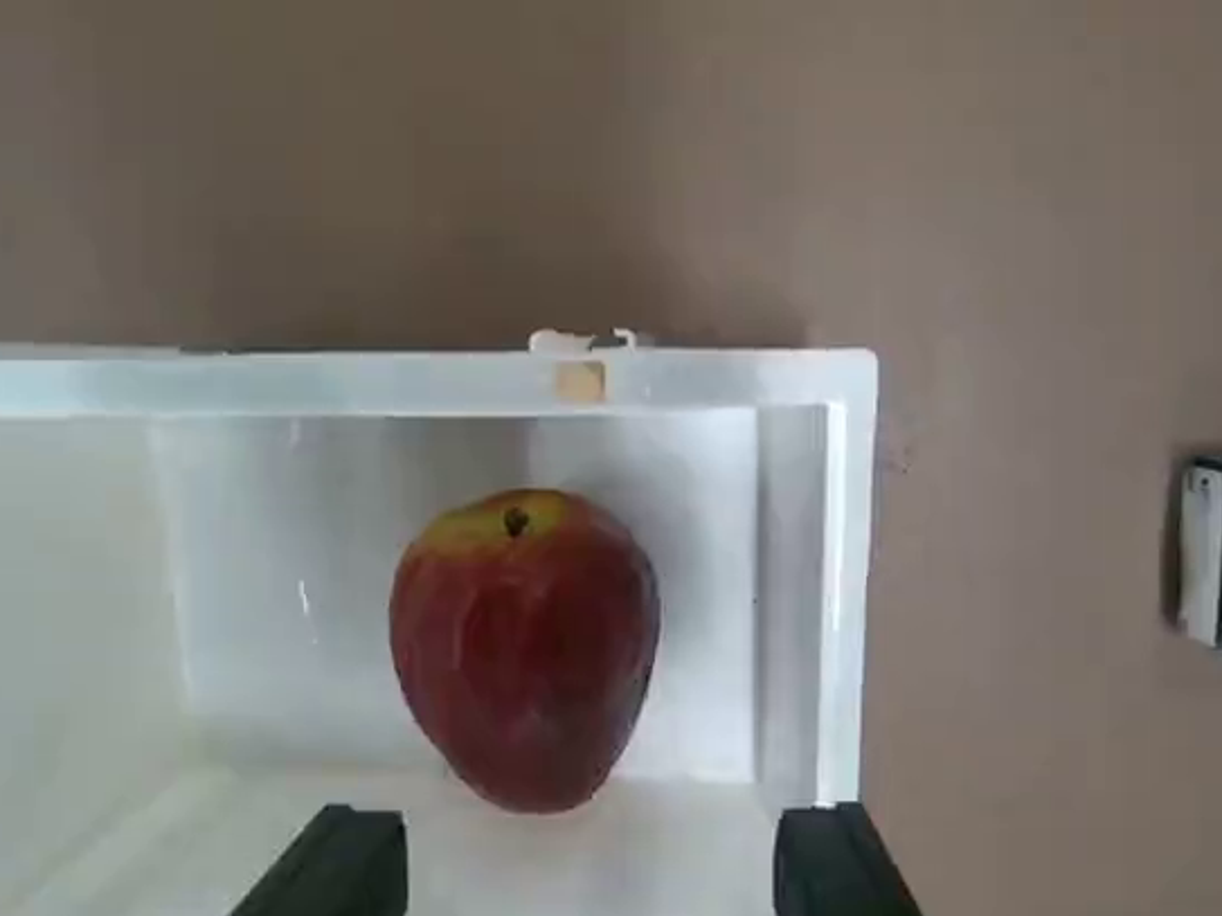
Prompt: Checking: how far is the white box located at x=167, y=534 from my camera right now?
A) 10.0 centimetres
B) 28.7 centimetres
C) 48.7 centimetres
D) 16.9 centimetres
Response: B

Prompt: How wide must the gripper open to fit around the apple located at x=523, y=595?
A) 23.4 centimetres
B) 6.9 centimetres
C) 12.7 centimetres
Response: B

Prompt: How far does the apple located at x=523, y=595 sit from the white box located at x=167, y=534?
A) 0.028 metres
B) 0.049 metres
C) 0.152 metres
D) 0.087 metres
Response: C

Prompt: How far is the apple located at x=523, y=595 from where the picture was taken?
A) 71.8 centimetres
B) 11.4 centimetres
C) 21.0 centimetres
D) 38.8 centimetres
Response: C

